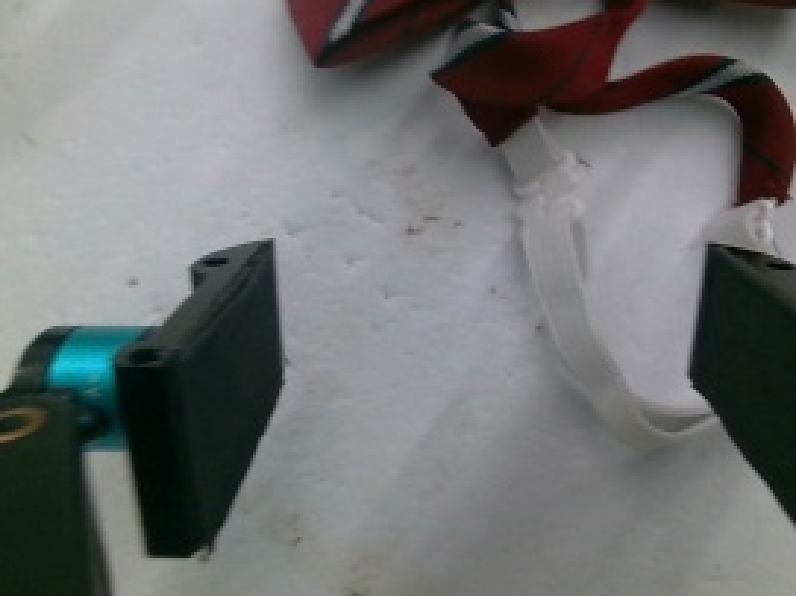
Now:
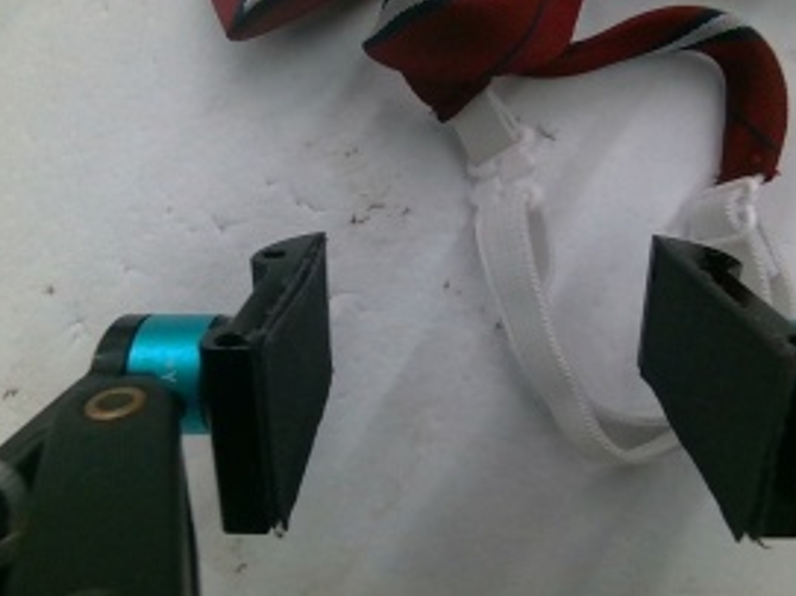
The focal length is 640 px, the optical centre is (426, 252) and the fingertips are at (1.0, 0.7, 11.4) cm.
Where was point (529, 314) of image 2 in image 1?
[574, 314]
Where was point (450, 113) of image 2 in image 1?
[499, 138]
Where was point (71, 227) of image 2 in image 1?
[156, 227]
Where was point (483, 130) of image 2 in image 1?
[529, 153]
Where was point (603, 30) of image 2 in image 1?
[635, 73]
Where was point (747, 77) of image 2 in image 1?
[761, 116]
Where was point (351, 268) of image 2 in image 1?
[406, 272]
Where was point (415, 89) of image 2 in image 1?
[470, 116]
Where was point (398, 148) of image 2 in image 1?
[451, 169]
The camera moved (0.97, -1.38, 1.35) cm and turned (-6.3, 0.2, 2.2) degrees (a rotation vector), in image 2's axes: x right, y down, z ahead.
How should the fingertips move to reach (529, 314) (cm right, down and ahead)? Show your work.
Same point in image 1: (574, 314)
Lens distortion: small
Corrected for the turn = (574, 314) rotated by (6.3, -0.2, -2.2) degrees = (572, 238)
Disparity in y = 238 - 314 = -76 px
Pixels from centre = 238 - 252 = -14 px
Depth = (focal length × move down - pixels from centre × move ahead) / disparity = (640 × (-1.38) - (-14) × 1.35) / (-76) = (-883.2 - (-18.9)) / (-76) = -864.3 / (-76) = 11.4 cm
Right of the camera = (x - centre x) × depth / focal length = (529 - 426) × 11.4 / 640 = 1.8 cm
Down from the camera = (y - centre y) × depth / focal length = (314 - 252) × 11.4 / 640 = 1.1 cm
Offset = (right, down, depth) - fingertips = (1.8, 1.1, 11.4) - (1.0, 0.7, 11.4) = (0.8, 0.4, 0.0) cm
Would the fingertips close on that exact spot? yes
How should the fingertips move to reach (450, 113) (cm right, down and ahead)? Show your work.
Same point in image 1: (499, 138)
Lens distortion: small
Corrected for the turn = (499, 138) rotated by (6.3, -0.2, -2.2) degrees = (493, 61)
Disparity in y = 61 - 113 = -52 px
Pixels from centre = 61 - 252 = -191 px
Depth = (focal length × move down - pixels from centre × move ahead) / disparity = (640 × (-1.38) - (-191) × 1.35) / (-52) = (-883.2 - (-257.85)) / (-52) = -625.35 / (-52) = 12.0 cm
Right of the camera = (x - centre x) × depth / focal length = (450 - 426) × 12.0 / 640 = 0.5 cm
Down from the camera = (y - centre y) × depth / focal length = (113 - 252) × 12.0 / 640 = -2.6 cm
Offset = (right, down, depth) - fingertips = (0.5, -2.6, 12.0) - (1.0, 0.7, 11.4) = (-0.5, -3.3, 0.6) cm
Would the fingertips close on that exact spot? no
